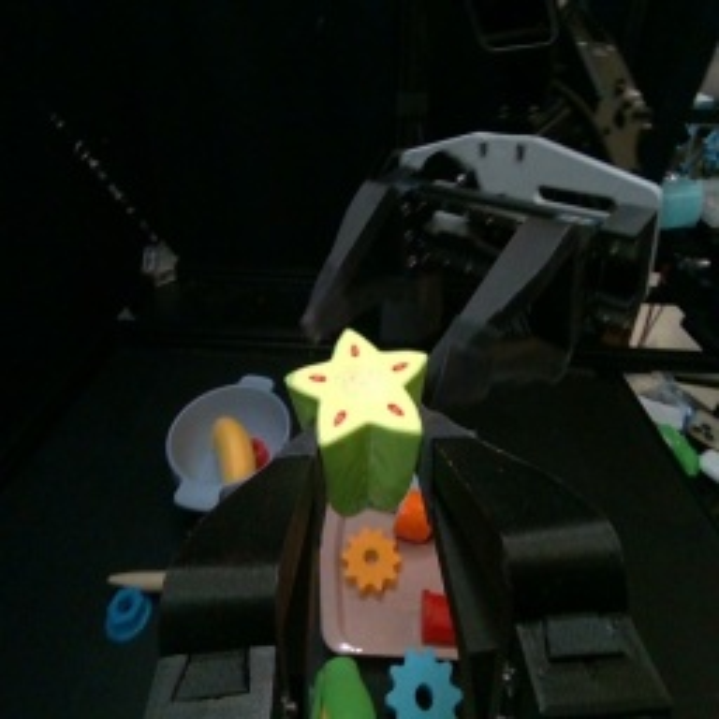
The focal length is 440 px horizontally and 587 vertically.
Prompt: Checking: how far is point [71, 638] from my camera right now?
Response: Around 34.4 cm

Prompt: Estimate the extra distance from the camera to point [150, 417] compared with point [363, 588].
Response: Around 15.6 cm

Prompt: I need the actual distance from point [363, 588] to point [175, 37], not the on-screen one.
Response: Around 63.0 cm

